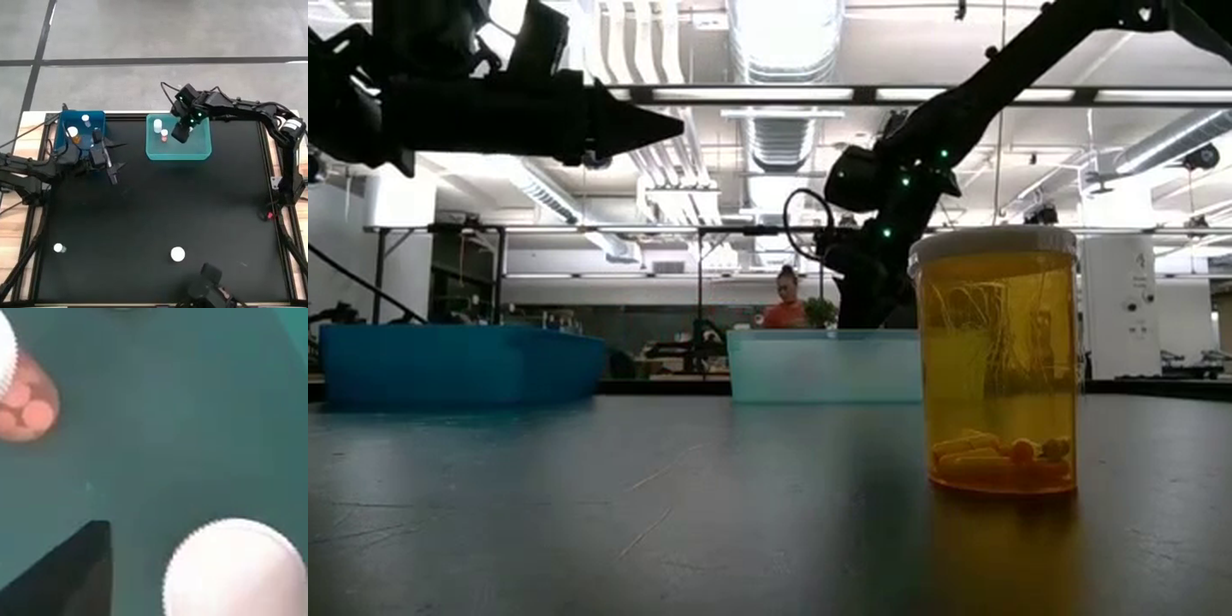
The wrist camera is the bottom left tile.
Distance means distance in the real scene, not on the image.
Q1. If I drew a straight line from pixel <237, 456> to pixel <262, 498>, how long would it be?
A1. 14 mm.

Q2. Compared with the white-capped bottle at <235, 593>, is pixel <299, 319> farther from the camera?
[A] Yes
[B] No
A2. [A]

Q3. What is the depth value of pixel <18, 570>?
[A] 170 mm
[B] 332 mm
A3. [A]

